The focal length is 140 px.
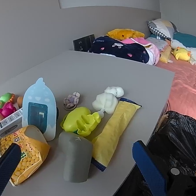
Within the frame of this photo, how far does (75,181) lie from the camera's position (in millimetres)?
136

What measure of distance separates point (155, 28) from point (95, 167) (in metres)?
1.844

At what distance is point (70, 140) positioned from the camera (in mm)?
153

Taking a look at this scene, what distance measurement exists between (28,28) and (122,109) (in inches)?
18.35

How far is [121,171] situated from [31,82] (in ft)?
1.208

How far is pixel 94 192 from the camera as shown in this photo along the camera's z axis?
0.466 ft

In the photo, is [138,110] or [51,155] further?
[138,110]

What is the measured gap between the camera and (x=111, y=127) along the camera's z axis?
7.78 inches

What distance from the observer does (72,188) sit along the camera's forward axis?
146 millimetres

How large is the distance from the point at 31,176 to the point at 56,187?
4.4 cm

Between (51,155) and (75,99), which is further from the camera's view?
(75,99)

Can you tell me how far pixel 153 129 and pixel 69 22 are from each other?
0.600 metres

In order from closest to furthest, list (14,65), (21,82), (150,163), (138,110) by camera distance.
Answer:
(150,163) < (138,110) < (21,82) < (14,65)

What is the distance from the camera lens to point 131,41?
71.3 centimetres

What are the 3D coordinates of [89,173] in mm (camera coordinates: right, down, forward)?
(-8, 103, 165)

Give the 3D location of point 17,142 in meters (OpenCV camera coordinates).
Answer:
(-0.128, 0.072, 0.181)

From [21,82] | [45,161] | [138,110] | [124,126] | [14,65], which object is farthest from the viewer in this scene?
[14,65]

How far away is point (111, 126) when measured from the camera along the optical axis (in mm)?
198

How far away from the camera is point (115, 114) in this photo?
22.1 cm

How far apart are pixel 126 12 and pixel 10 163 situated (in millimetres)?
1257

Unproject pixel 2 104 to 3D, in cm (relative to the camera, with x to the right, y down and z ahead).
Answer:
(-22.9, 1.2, 26.6)

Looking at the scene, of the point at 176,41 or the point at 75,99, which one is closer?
the point at 75,99

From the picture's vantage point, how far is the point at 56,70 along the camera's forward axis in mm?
438
